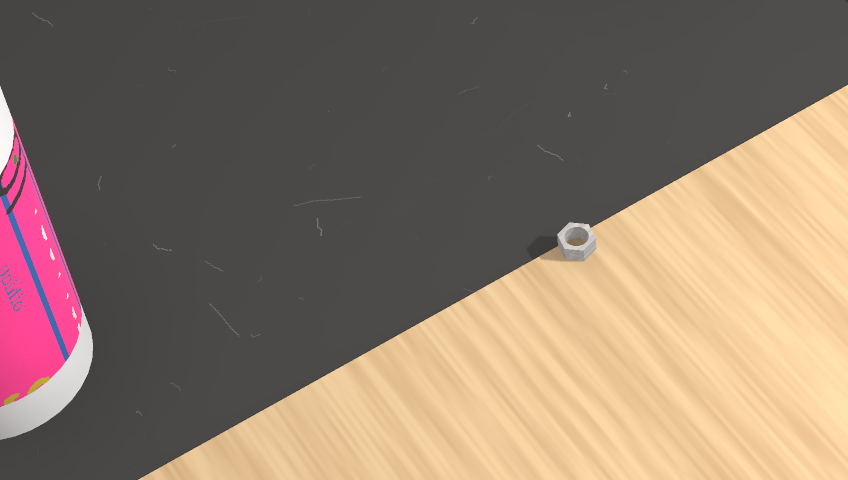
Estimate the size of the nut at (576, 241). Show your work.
Actual size ≈ 1.0 cm
Opposite edges: (558, 241), (595, 241)
Apparent size = 595 - 558 = 37 px
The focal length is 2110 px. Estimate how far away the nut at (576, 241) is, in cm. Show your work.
Depth = focal length * actual size / apparent size = 2110 * 1.0 / 37 = 57.0 cm
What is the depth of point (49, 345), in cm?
56.6
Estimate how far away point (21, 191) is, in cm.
53.1
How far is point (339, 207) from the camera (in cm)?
62.1
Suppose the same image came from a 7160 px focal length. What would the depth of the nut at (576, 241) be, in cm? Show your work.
Depth = focal length * actual size / apparent size = 7160 * 1.0 / 37 = 193.5 cm
